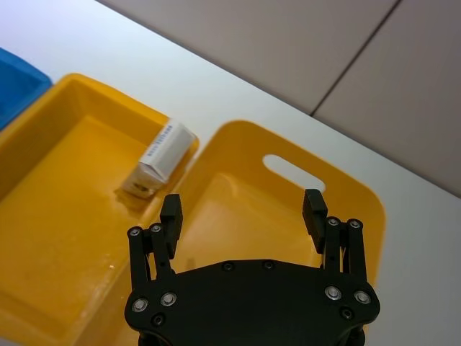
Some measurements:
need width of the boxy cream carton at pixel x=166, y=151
roughly 0.032 m
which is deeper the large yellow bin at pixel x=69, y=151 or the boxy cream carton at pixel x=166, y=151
the large yellow bin
